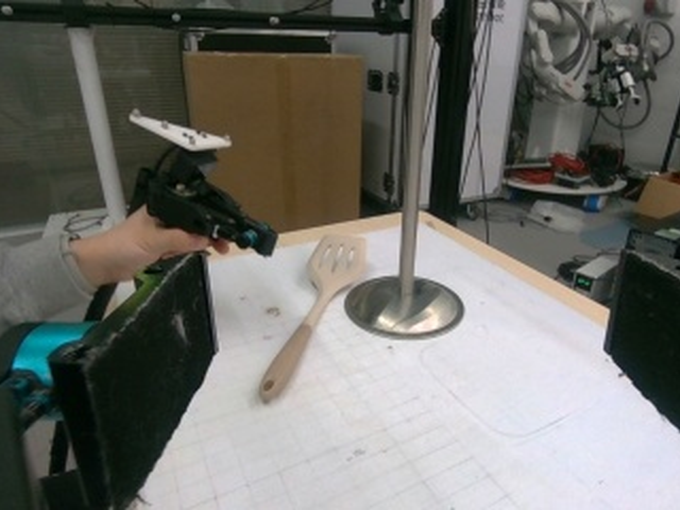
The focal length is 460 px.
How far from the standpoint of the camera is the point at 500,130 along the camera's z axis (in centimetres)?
276.7

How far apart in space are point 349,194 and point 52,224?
5.218ft

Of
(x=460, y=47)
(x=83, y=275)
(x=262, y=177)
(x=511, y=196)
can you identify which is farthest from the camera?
(x=511, y=196)

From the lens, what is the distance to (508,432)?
38.4 cm

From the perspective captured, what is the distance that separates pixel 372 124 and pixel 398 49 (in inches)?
18.14

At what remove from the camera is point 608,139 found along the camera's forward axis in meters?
3.651

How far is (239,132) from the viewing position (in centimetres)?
206.5

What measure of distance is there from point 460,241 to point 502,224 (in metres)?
2.201

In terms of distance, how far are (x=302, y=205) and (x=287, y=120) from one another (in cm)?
41.0

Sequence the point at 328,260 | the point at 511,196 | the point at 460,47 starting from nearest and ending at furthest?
the point at 328,260 < the point at 460,47 < the point at 511,196

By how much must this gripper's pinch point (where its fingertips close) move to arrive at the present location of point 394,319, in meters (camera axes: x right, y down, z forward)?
(0.050, 0.069, 0.426)

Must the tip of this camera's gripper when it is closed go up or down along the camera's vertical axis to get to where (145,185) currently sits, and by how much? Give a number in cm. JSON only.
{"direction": "up", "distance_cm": 8.1}

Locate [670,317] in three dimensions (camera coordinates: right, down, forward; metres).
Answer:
(0.056, 0.011, 0.075)

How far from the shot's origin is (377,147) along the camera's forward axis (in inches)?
108.94

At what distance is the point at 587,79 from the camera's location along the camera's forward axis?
3.220 meters

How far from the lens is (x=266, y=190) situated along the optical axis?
7.227ft

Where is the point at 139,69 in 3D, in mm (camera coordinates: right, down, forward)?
(-1069, -995, 2504)

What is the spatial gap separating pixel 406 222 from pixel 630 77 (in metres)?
3.442

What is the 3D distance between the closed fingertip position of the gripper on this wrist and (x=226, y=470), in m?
0.310

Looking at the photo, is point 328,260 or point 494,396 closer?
point 494,396

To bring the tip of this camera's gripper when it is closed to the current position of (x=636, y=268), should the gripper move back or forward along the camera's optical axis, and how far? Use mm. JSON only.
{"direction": "back", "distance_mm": 29}

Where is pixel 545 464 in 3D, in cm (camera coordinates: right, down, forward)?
(16.1, 16.4, 35.3)

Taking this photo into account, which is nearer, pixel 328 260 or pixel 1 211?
pixel 328 260

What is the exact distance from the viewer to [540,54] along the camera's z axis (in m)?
2.961

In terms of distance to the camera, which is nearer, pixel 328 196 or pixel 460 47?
pixel 460 47

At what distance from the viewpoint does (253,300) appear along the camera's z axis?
601mm

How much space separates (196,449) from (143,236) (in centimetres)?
21.2
